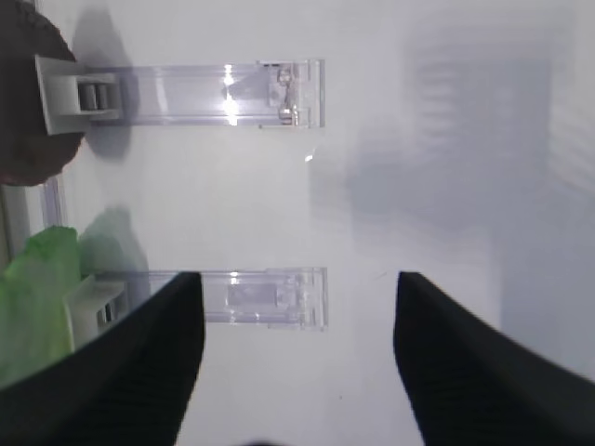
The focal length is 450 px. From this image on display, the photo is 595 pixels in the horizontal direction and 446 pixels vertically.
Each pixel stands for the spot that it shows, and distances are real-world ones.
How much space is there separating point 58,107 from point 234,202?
0.344 ft

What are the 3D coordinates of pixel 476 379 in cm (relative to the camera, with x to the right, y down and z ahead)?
(2.8, 2.7, 7.3)

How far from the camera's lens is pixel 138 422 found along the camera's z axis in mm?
78

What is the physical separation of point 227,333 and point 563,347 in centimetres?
20.7

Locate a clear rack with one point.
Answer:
(228, 299)

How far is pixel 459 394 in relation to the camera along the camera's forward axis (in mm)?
80

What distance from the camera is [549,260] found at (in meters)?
0.264

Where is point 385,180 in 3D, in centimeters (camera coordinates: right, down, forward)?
(5.0, -1.6, 26.4)

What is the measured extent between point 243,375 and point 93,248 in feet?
0.419

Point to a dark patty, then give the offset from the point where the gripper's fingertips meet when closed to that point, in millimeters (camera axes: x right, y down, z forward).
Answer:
[28, 103], offset (-128, -75, 95)

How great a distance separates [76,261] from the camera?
26.3 centimetres

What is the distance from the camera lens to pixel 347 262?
277 mm

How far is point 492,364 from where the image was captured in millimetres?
75

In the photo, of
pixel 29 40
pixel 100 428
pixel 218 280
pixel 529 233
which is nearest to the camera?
pixel 100 428

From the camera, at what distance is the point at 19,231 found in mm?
297

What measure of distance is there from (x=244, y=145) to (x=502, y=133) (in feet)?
0.475

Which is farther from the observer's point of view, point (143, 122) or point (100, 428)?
point (143, 122)

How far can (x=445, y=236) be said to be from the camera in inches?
10.52

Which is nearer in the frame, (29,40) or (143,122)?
(29,40)
